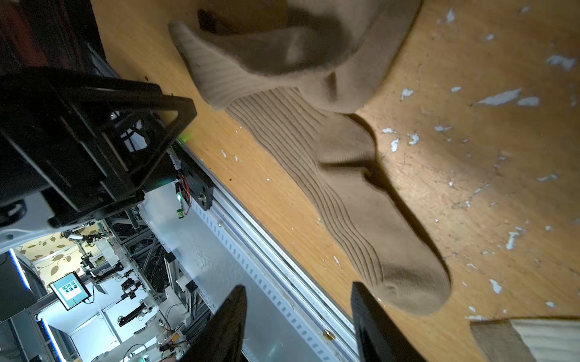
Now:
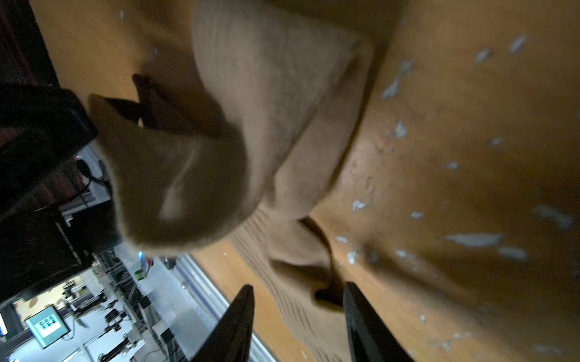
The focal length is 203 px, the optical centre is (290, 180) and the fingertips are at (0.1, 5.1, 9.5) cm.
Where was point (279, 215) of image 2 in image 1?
[334, 115]
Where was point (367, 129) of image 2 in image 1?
[422, 21]
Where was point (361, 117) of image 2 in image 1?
[419, 11]
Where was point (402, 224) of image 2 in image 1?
[443, 100]
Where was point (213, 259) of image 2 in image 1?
[253, 189]
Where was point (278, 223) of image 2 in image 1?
[331, 126]
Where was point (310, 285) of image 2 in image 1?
[360, 168]
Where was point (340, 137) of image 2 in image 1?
[402, 28]
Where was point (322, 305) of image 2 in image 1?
[371, 184]
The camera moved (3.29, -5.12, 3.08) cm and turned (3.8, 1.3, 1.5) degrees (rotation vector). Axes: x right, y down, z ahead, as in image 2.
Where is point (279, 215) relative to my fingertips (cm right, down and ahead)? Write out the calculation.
Match in image 1: (334, 115)
Lens distortion: small, but non-square pixels can throw off triangulation
Estimated depth ≈ 11.3 cm
Right of the camera = (x - centre x) × depth / focal length = (279 - 290) × 11.3 / 203 = -0.6 cm
Down from the camera = (y - centre y) × depth / focal length = (215 - 180) × 11.3 / 203 = 1.9 cm
From the fingertips = (right, down, depth) - fingertips = (-0.6, 1.9, 11.3) - (0.1, 5.1, 9.5) = (-0.7, -3.2, 1.8) cm
Would closing now pinch that exact spot? no
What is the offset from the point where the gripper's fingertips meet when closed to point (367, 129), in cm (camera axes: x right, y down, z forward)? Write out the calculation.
Match in image 1: (422, 21)
Lens distortion: small, but non-square pixels can throw off triangulation
Estimated depth ≈ 7.7 cm
Right of the camera = (x - centre x) × depth / focal length = (367 - 290) × 7.7 / 203 = 2.9 cm
Down from the camera = (y - centre y) × depth / focal length = (129 - 180) × 7.7 / 203 = -1.9 cm
From the fingertips = (right, down, depth) - fingertips = (2.9, -1.9, 7.7) - (0.1, 5.1, 9.5) = (2.8, -7.0, -1.8) cm
Would closing now pinch that exact spot? no
